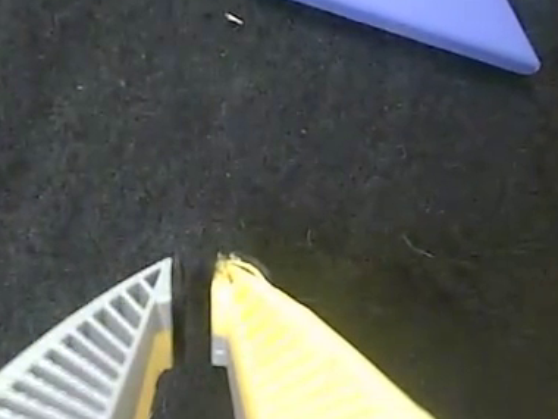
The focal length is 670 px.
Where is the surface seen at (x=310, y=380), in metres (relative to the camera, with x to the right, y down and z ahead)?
(0.005, 0.026, 0.103)

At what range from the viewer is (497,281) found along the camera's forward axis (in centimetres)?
15.6

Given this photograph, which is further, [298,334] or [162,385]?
[162,385]

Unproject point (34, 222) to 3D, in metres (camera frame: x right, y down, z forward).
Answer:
(-0.054, 0.003, 0.145)

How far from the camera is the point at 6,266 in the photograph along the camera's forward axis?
0.473 ft

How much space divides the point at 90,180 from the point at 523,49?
0.326ft

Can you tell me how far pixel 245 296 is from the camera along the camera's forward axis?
12.4 cm

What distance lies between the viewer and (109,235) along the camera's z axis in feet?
0.48

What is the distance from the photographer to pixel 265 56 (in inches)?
5.93

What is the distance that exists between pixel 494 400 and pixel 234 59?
0.313ft

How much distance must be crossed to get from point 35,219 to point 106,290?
22mm

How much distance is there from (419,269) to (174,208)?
5.7 centimetres

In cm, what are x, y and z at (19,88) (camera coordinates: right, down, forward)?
(-5.8, -2.7, 14.5)

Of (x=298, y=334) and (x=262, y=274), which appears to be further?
(x=262, y=274)

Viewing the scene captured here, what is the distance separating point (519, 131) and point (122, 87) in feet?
0.29

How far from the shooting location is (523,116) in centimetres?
15.7

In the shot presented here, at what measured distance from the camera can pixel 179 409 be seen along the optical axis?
14.8 cm

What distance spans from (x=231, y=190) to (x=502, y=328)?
0.07 m

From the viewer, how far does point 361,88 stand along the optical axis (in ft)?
0.50

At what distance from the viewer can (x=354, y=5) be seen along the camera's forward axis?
0.476 feet

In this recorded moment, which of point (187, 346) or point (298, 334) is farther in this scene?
point (187, 346)
